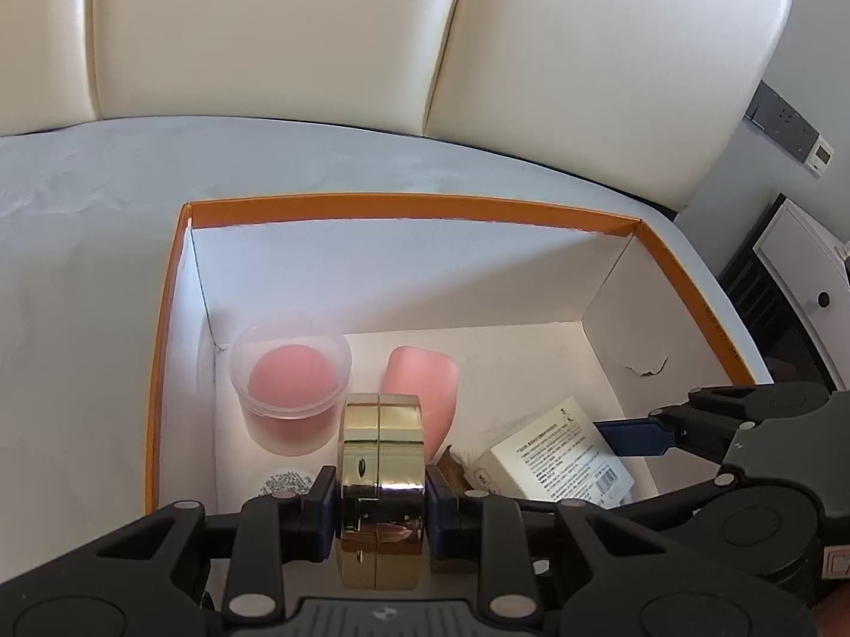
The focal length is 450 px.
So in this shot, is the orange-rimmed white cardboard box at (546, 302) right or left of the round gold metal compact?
right
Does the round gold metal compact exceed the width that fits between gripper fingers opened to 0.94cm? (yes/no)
yes
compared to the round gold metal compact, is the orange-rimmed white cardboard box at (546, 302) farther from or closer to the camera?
farther
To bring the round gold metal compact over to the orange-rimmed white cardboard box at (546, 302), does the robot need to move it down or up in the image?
up
